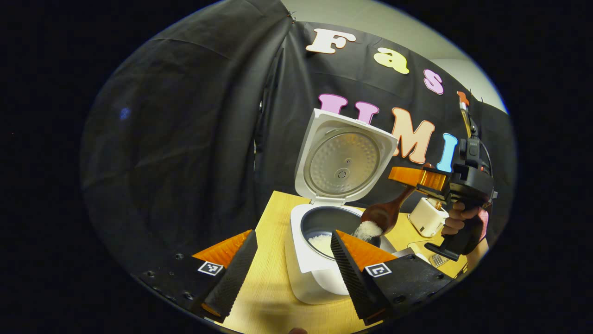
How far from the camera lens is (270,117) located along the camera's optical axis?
0.641m

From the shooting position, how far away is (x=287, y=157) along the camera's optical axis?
723 mm

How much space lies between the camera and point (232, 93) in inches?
17.90

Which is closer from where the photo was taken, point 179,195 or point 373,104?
point 179,195

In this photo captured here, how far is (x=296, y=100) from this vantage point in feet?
2.140

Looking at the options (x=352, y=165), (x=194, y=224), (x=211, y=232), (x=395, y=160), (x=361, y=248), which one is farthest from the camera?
(x=395, y=160)

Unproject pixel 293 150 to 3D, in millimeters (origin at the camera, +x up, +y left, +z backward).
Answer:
(111, 17, -719)

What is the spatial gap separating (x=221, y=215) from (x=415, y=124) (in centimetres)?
115.5

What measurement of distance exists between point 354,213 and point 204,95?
1.920ft

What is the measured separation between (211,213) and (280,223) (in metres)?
0.360

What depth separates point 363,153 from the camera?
31.0cm

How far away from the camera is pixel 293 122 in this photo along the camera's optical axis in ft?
2.215

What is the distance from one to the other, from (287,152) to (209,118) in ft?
1.337

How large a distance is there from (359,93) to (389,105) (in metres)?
0.173

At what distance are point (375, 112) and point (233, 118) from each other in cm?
65.5

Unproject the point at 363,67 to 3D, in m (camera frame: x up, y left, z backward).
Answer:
(0.617, -0.354, -0.535)

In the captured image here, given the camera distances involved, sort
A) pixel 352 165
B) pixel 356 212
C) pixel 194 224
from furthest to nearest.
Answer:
pixel 194 224
pixel 356 212
pixel 352 165

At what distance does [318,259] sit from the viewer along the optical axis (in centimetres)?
20.2

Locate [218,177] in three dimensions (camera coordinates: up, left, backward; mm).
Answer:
(-36, 331, -565)

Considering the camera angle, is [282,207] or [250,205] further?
[250,205]

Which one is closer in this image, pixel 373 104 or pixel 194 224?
pixel 194 224

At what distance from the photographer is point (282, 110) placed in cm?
64.0

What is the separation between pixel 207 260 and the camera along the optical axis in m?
0.072
